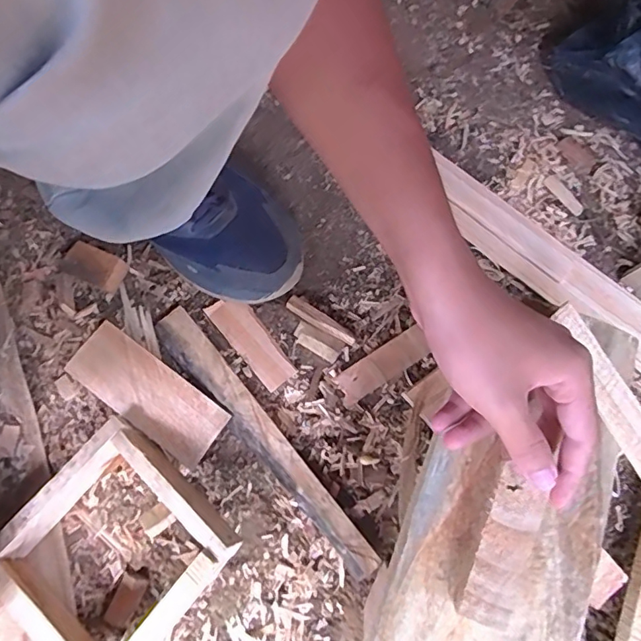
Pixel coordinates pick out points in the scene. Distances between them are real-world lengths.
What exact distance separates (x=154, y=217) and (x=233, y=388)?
18.0 centimetres

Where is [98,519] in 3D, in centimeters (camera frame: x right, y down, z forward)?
(-19.2, 17.1, 43.2)

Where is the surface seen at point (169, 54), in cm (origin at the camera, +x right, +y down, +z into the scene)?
(-3.4, -6.0, 11.2)

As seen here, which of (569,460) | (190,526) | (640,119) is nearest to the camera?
(569,460)

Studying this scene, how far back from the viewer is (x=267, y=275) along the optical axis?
1.468 ft

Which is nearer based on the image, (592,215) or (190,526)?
(190,526)

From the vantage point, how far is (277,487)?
0.440 meters

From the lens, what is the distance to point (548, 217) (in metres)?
0.500

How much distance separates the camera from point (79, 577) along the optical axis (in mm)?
423

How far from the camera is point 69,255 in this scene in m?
0.474

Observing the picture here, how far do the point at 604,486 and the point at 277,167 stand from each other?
0.410 metres

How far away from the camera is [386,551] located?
0.425 m

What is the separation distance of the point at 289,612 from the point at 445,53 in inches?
22.90

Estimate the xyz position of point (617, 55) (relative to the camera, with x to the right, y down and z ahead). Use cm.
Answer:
(29.5, -26.3, 49.7)

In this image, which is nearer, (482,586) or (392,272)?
(482,586)

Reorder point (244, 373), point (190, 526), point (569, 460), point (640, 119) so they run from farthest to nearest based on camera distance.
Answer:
point (640, 119)
point (244, 373)
point (190, 526)
point (569, 460)

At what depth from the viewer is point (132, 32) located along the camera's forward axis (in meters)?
0.100

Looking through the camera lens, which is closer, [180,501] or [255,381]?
[180,501]

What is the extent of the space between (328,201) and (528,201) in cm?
20.3

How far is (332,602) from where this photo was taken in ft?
1.364

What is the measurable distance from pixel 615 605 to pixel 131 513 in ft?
1.347

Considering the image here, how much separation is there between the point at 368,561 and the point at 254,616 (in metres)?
0.106

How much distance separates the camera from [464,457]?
12.92 inches
